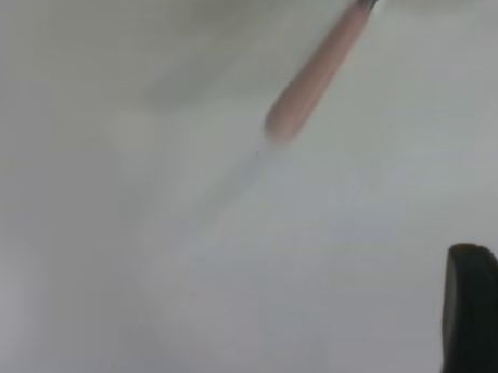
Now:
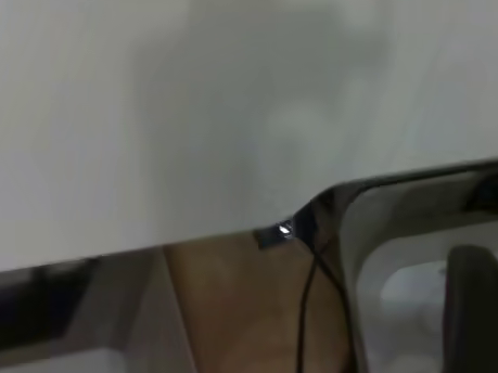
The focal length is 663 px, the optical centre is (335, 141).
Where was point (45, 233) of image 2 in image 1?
out of view
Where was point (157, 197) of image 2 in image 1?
out of view
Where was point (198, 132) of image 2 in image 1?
out of view
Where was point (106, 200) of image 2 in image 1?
out of view
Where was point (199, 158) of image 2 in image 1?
out of view
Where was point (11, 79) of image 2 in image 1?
out of view
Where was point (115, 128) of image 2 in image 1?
out of view
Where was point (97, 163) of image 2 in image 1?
out of view
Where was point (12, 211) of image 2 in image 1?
out of view
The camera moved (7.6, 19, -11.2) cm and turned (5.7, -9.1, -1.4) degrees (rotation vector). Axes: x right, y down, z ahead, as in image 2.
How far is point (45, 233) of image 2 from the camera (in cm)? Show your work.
In image 1: out of view, so can't triangulate
Depth: about 46.0 cm
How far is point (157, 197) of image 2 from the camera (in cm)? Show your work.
In image 1: out of view, so can't triangulate
Depth: about 46.1 cm
